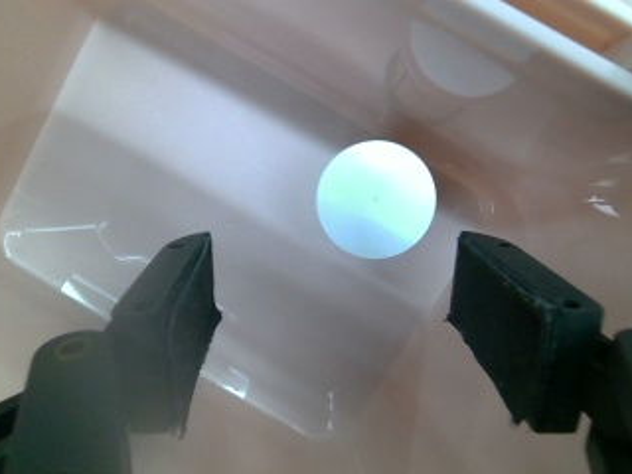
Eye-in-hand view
The camera is separated from the spot at pixel x=52, y=24 by 18.2 centimetres.
The camera sees the spot at pixel x=216, y=129 at a depth of 19.9 centimetres.
From the lens, the spot at pixel x=42, y=247 is about 20.8 centimetres away.
From the viewpoint of this photo, the spot at pixel x=508, y=313 is 8.2 centimetres away.
